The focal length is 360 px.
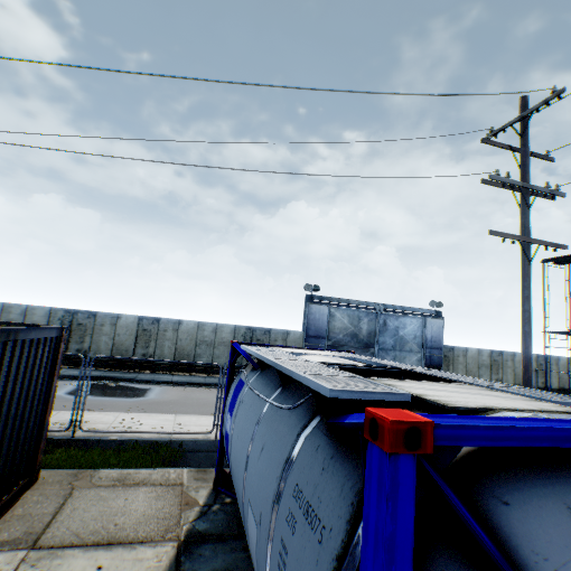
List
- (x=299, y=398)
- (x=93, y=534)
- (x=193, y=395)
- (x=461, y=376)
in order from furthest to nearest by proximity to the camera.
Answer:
1. (x=193, y=395)
2. (x=93, y=534)
3. (x=461, y=376)
4. (x=299, y=398)

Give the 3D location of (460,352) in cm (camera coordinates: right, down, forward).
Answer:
(1440, 548, 2900)

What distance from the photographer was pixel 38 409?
701cm

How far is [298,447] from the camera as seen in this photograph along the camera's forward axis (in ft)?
10.7

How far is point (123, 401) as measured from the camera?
15552mm

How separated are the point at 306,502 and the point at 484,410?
1414 millimetres

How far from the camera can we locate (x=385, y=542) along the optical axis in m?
1.47

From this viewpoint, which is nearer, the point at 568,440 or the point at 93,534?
the point at 568,440

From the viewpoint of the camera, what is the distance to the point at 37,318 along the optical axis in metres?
21.9

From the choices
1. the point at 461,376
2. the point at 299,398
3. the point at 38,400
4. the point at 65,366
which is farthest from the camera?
the point at 65,366

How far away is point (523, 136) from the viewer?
882cm

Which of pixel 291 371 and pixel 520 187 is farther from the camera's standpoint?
pixel 520 187

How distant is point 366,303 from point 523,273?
753 inches

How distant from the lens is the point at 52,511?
6.35 meters

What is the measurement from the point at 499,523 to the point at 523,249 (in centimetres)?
834

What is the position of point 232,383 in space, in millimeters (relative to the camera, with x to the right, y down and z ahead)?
(-1129, 2123, 7896)

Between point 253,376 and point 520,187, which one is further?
point 520,187

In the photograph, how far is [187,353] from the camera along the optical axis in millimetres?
23763

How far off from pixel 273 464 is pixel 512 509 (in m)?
2.25

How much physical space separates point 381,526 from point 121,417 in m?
12.8

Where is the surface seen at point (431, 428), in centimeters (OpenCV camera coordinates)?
(64, 62, 156)

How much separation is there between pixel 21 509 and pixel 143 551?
2.49 metres

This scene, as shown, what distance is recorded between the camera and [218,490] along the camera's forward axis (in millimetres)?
7505
